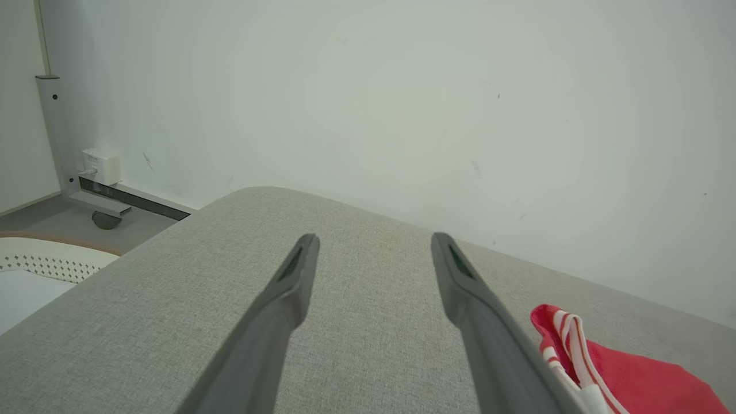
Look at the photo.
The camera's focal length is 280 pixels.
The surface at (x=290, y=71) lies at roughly 67 centimetres from the camera.
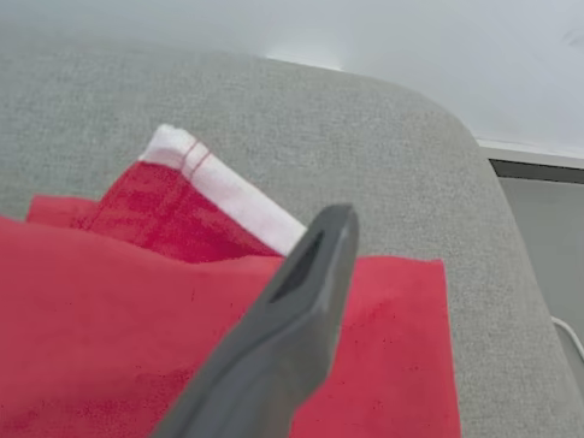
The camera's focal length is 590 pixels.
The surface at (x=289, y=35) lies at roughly 59 centimetres from the camera.
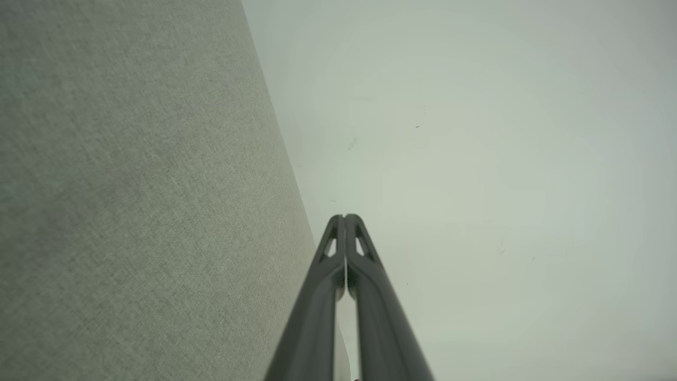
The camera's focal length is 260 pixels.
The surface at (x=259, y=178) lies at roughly 27 centimetres from the camera.
